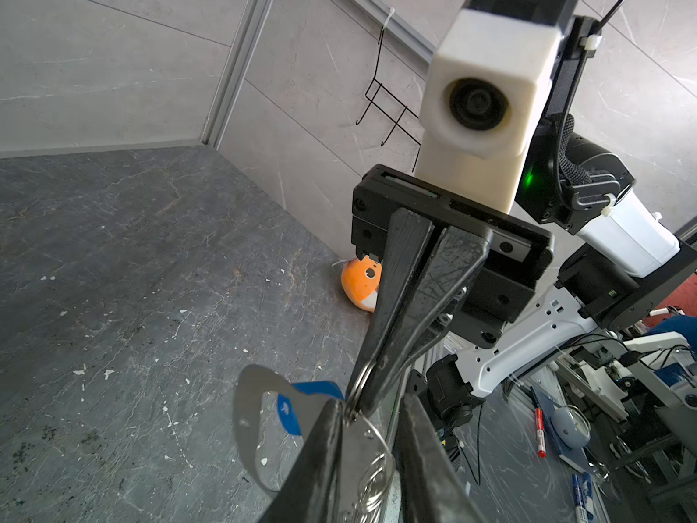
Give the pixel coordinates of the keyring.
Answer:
[247, 425]

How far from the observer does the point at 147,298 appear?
17.48 inches

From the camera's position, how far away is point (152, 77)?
23.83 inches

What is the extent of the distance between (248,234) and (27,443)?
41.6cm

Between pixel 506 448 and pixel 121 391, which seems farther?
pixel 506 448

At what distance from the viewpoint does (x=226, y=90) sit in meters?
0.77

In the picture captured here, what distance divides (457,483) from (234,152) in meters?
0.93

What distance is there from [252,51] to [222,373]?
702 millimetres

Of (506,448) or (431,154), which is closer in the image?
(431,154)

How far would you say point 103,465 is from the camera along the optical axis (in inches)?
12.33

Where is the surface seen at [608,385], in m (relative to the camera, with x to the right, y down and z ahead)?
(0.993, 0.440, 1.063)

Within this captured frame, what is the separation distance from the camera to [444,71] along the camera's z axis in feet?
0.26

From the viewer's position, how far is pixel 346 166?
2.488ft

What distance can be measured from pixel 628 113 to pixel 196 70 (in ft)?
2.98

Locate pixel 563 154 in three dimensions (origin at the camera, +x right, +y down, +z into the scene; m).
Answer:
(0.158, -0.073, 0.200)

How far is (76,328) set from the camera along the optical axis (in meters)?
0.38

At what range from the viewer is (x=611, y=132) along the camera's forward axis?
0.53 m

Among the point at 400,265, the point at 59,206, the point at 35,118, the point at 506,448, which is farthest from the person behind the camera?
the point at 506,448
